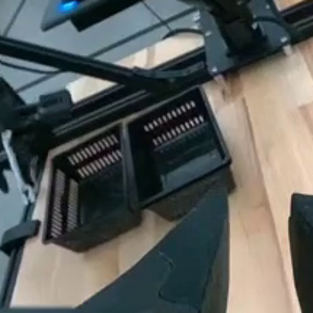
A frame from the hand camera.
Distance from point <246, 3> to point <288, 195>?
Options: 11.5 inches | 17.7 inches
11.5 inches
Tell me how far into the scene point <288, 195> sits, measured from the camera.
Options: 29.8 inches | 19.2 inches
19.2 inches
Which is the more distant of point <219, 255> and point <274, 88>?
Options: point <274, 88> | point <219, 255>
point <274, 88>
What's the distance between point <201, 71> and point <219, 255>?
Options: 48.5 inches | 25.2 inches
25.2 inches
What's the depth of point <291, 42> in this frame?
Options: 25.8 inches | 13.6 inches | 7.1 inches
25.8 inches
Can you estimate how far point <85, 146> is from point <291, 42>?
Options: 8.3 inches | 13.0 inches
13.0 inches
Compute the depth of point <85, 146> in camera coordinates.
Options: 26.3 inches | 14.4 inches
26.3 inches
